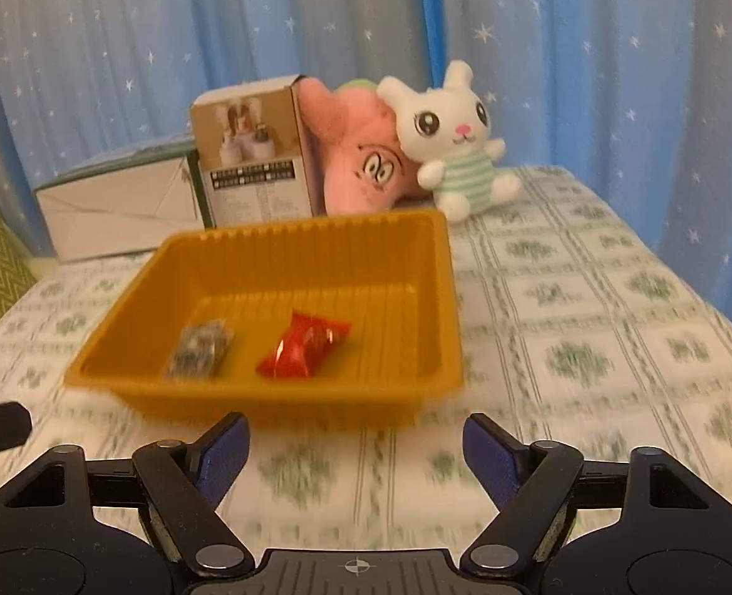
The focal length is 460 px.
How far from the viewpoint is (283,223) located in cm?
42.8

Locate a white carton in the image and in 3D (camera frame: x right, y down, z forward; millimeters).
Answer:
(120,208), at (-332, -122, 568)

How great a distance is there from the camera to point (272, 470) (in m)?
0.28

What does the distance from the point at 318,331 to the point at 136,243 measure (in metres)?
0.38

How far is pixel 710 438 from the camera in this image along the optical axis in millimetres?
243

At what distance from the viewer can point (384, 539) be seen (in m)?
0.23

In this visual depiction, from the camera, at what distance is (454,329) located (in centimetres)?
28.0

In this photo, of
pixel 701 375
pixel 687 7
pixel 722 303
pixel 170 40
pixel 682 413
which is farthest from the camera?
pixel 170 40

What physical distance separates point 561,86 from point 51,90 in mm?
1191

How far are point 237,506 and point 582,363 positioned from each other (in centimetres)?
26.4

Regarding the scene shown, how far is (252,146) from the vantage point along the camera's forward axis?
0.54 meters

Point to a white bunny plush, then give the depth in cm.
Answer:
(452, 139), 50.4 cm

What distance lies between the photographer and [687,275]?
74.4cm

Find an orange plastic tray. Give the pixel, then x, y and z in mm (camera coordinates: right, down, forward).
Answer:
(439, 277), at (52, -14, 327)

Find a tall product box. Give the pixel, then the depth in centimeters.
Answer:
(255, 158), 55.0 centimeters

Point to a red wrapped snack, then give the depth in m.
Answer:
[303,352], 0.333 m

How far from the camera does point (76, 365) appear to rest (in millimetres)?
294

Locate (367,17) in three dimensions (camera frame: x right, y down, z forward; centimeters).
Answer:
(0.4, -42.8, 62.8)

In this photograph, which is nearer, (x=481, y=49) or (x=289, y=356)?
(x=289, y=356)

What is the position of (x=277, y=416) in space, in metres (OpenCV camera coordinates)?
(-0.058, 0.078, 0.297)

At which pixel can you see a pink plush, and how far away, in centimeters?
[364,158], 55.0 centimeters

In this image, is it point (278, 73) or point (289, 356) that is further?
point (278, 73)

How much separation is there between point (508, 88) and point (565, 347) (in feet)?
1.57
